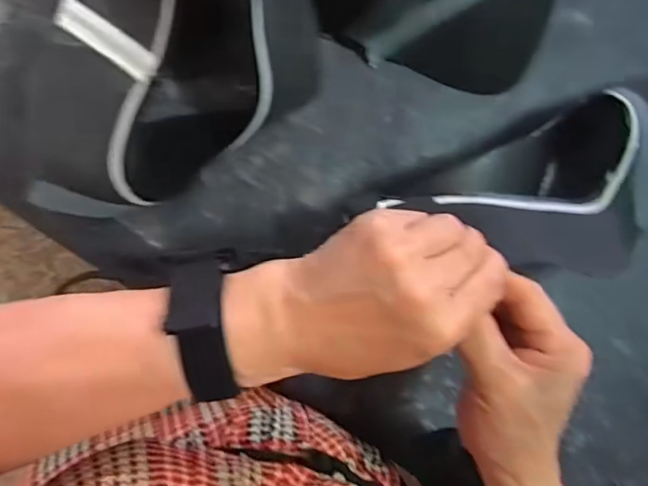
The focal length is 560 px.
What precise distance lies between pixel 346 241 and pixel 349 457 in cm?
18.2

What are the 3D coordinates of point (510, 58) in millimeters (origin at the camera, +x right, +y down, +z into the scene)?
(133, -132, 393)

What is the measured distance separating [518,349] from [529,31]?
0.228 metres

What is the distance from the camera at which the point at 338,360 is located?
248 mm

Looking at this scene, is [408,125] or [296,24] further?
[408,125]

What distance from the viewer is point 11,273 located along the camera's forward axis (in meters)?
1.045

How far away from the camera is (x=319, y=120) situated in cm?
39.1

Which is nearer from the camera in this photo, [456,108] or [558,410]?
[558,410]

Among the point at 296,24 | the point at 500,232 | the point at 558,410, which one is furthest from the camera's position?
the point at 500,232

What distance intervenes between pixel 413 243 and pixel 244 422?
7.61 inches

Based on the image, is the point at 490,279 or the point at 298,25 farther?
the point at 298,25

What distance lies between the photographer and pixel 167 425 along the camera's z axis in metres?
0.373

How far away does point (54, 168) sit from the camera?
1.018 feet

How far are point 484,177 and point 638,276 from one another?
0.151 metres

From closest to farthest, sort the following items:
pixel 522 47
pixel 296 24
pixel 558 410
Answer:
pixel 558 410, pixel 296 24, pixel 522 47

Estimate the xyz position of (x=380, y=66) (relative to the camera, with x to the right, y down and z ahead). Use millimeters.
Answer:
(40, -125, 394)

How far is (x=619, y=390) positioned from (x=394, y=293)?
0.946 ft

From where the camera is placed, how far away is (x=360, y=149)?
0.400 meters

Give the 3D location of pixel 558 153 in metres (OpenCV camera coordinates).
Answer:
(0.167, -0.064, 0.391)

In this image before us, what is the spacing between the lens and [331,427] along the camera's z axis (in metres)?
0.381

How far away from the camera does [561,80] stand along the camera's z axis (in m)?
0.403

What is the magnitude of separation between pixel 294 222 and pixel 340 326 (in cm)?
16.4

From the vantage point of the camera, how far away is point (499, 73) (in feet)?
1.319
